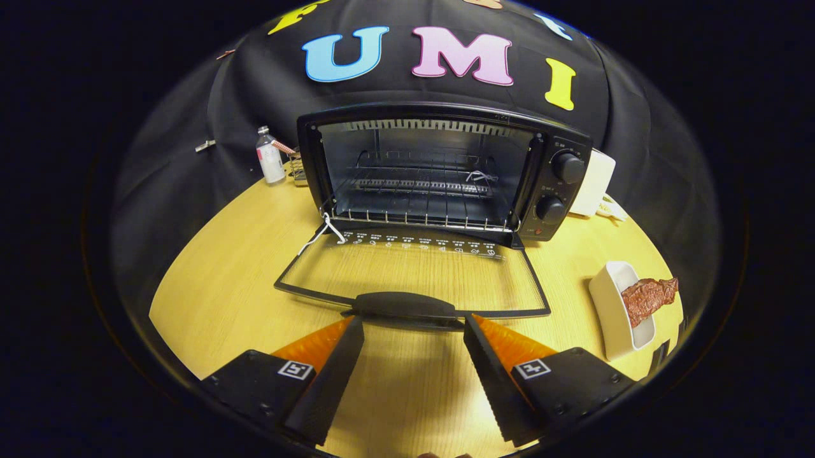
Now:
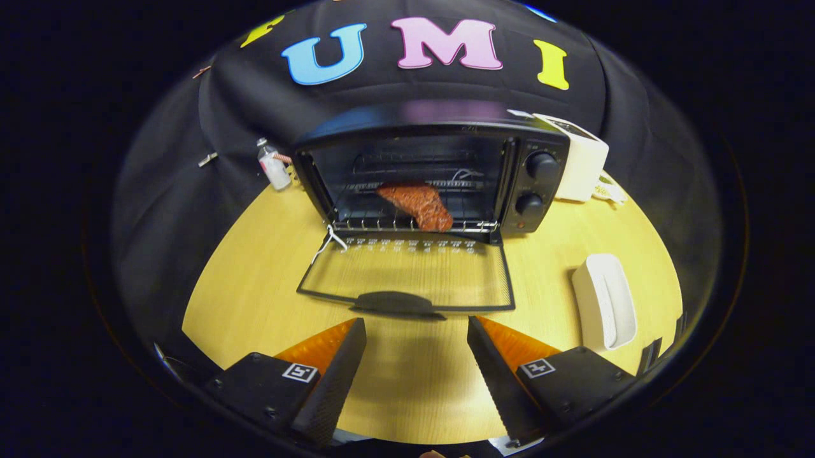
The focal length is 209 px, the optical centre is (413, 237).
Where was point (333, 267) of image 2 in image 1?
[324, 263]
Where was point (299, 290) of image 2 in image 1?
[280, 285]
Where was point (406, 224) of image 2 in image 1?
[418, 218]
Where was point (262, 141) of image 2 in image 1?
[264, 129]
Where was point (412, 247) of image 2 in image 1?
[424, 244]
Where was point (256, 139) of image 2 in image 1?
[257, 129]
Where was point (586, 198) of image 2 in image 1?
[591, 214]
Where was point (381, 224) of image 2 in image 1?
[389, 216]
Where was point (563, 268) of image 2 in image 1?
[578, 278]
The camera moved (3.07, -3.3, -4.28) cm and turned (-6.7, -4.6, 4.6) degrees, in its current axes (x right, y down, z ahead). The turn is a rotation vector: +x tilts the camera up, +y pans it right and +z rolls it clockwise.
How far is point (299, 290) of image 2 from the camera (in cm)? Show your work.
Same point in image 1: (280, 285)
Lens distortion: too large to triangulate
Estimated depth: about 26.8 cm
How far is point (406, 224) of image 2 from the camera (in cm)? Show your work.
Same point in image 1: (418, 218)
Lens distortion: small
With the camera's turn undone = (418, 218) rotated by (6.7, 4.6, -4.6) degrees = (433, 192)
Shift in y = 192 - 224 = -32 px
Pixels from centre = 192 - 237 = -45 px
Depth = (focal length * move down - pixels from centre * move ahead) / shift = (209 * (-3.3) - (-45) * (-4.28)) / (-32) = (-689.7 - 192.6) / (-32) = -882.3 / (-32) = 27.6 cm
